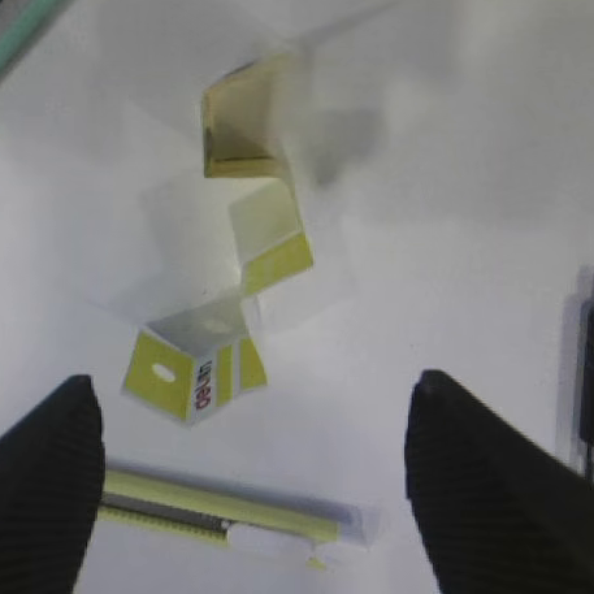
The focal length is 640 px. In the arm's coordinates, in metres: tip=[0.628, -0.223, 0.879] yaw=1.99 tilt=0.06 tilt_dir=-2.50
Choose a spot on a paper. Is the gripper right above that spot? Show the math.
Paper: pixel (242, 243)
Spot straight below the gripper: (248, 281)
Gap right in the picture ≈ -0.002 m
Gap up in the picture ≈ 0.000 m
Picture right, in the arm's axes = (cos(yaw), sin(yaw)) = (cos(1.99), sin(1.99)) = (-0.407, 0.913)
Picture up, in the arm's axes = (-sin(yaw), cos(yaw)) = (-0.913, -0.407)
Move = gap right * picture right + gap up * picture up = -0.002 * (-0.407, 0.913) + 0.000 * (-0.913, -0.407) = (0.001, -0.002) m
Target = tip + move = (0.628, -0.223) + (0.001, -0.002) = (0.629, -0.225) m
Length of the move = sqrt(0.001^2 + (-0.002)^2) = 0.002 m
Lined up (within 0.02 m)? 0.002 < 0.02, so yes
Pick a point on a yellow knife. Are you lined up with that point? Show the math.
Yellow knife: pixel (229, 517)
Spot straight below the gripper: (248, 281)
Gap right in the picture ≈ -0.006 m
Gap up in the picture ≈ -0.089 m
Picture right, in the arm's axes = (cos(yaw), sin(yaw)) = (cos(1.99), sin(1.99)) = (-0.407, 0.913)
Picture up, in the arm's axes = (-sin(yaw), cos(yaw)) = (-0.913, -0.407)
Move = gap right * picture right + gap up * picture up = -0.006 * (-0.407, 0.913) + (-0.089) * (-0.913, -0.407) = (0.084, 0.031) m
Target = tip + move = (0.628, -0.223) + (0.084, 0.031) = (0.712, -0.192) m
Length of the move = sqrt(0.084^2 + 0.031^2) = 0.090 m
Lined up (within 0.02 m)? 0.090 >= 0.02, so no
